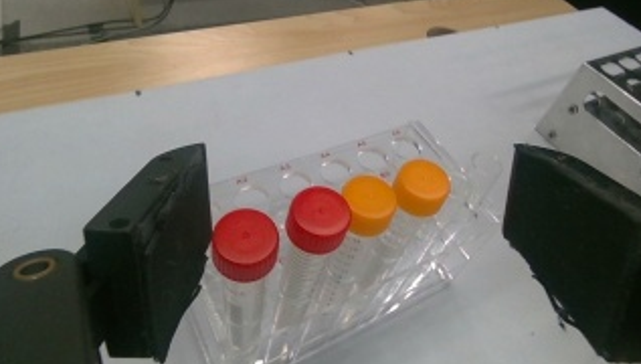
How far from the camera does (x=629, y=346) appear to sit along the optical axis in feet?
0.24

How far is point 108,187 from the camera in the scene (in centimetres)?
28.7

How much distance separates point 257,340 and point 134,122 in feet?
0.72

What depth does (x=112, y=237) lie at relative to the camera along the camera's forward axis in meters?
0.06

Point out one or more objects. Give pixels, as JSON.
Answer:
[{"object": "clear acrylic tube rack", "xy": [411, 278]}]

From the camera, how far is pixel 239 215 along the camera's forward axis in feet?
0.45

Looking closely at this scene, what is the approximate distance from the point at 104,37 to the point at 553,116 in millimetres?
1526

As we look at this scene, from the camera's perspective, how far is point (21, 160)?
28.8cm

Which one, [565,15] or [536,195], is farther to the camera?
[565,15]

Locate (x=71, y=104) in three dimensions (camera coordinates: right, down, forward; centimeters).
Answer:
(-18.9, -5.9, 32.7)

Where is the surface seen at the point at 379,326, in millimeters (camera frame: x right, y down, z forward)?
(34, 83, 258)

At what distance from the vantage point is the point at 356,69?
1.344ft

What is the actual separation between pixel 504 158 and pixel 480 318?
0.489 feet

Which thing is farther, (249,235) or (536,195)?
(249,235)

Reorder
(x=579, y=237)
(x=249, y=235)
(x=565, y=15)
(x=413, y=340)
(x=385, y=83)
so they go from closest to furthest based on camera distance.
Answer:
1. (x=579, y=237)
2. (x=249, y=235)
3. (x=413, y=340)
4. (x=385, y=83)
5. (x=565, y=15)

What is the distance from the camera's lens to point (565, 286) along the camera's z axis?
0.280 ft

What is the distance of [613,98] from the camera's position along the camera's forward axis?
1.078 feet

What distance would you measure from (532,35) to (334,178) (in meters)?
0.40
